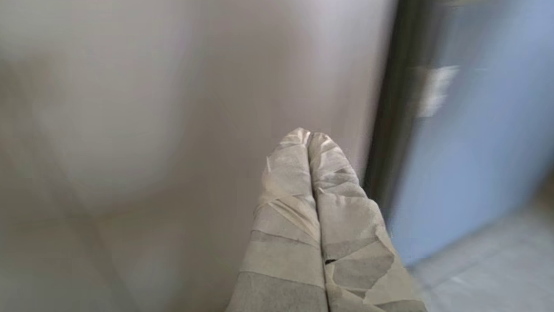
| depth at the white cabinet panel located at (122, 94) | 50.9 cm |
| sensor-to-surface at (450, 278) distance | 112.5 cm |
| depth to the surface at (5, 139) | 47.4 cm |
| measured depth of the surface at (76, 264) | 65.4 cm |
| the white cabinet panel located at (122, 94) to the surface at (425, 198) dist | 67.1 cm |
